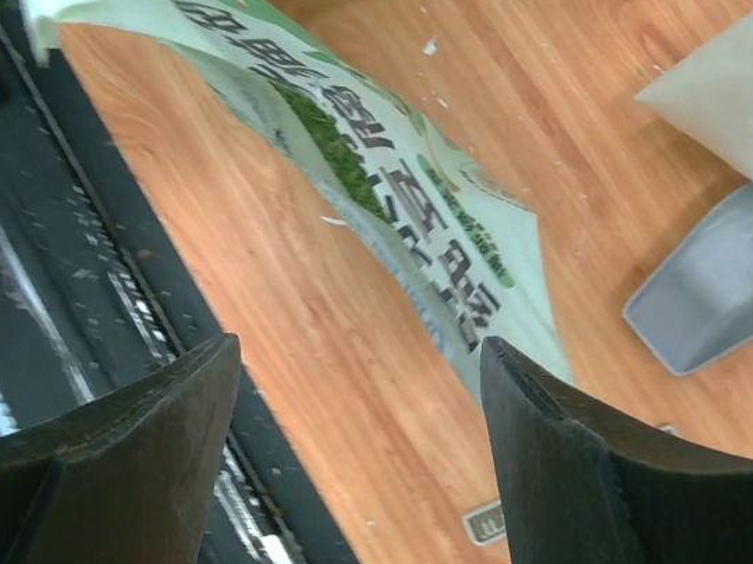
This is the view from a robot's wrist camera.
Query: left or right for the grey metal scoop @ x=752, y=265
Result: right
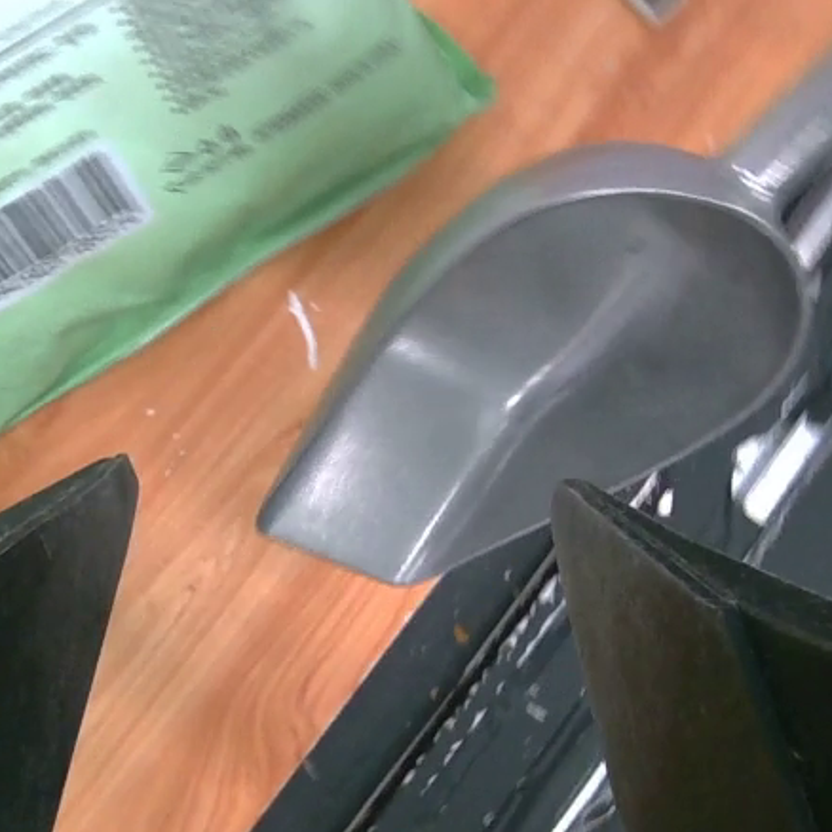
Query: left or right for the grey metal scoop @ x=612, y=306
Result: right
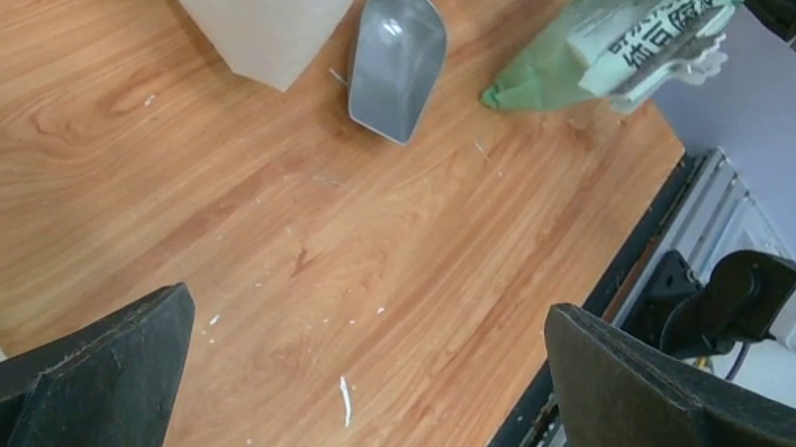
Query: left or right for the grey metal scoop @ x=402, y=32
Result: right
